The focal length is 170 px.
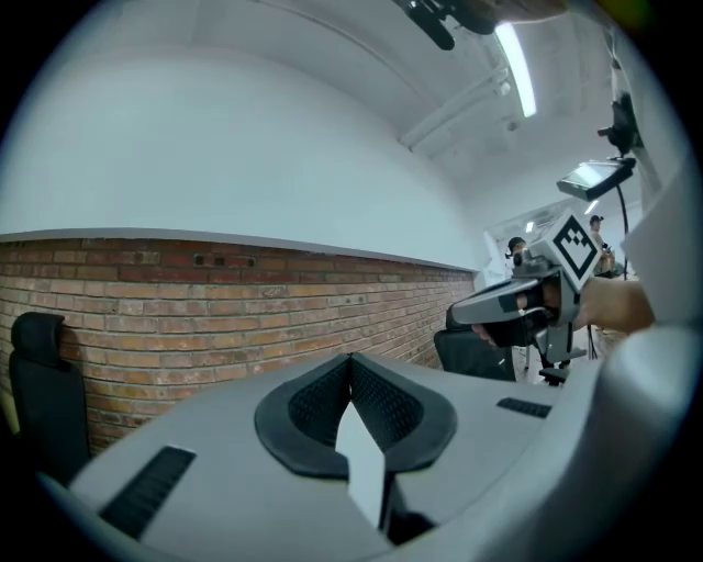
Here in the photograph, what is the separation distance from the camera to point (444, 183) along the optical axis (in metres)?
2.135

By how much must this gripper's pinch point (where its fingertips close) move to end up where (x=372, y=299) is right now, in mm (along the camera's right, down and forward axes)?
(119, 68, 818)

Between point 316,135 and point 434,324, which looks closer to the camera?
point 316,135

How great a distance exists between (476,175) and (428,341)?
316.2cm

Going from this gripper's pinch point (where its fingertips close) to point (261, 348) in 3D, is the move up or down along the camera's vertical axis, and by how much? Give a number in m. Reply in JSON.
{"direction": "down", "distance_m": 0.209}

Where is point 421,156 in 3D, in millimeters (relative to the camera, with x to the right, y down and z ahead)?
(916, -1581, 1769)

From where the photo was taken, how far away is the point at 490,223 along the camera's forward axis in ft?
7.492

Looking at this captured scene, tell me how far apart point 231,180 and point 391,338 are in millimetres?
1090

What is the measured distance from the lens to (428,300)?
4.360 feet

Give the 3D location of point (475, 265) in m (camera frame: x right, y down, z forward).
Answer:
(1.924, -0.198, 2.206)

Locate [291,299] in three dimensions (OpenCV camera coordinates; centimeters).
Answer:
(-24.2, 8.7, 65.3)

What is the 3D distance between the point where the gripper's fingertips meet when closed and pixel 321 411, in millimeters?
46

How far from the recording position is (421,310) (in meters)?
1.223

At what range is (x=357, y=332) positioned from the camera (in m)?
0.818

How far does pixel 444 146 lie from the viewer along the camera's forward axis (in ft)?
5.987

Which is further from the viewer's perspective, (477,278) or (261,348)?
(477,278)

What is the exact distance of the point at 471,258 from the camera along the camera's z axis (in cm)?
213.9

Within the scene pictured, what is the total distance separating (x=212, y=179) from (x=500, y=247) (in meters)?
5.740

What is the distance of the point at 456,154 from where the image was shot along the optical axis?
195.7 centimetres

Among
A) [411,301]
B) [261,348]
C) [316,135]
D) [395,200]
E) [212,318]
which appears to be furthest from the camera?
[411,301]

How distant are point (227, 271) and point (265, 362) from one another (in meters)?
0.363

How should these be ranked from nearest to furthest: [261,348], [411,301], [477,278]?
[261,348], [411,301], [477,278]

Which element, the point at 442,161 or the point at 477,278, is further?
the point at 477,278

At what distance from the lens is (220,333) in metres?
0.466

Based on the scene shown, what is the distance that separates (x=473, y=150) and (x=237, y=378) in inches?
142.23

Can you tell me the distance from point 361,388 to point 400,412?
0.030 meters

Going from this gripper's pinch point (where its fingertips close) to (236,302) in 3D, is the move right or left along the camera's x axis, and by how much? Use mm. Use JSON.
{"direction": "left", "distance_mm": 416}
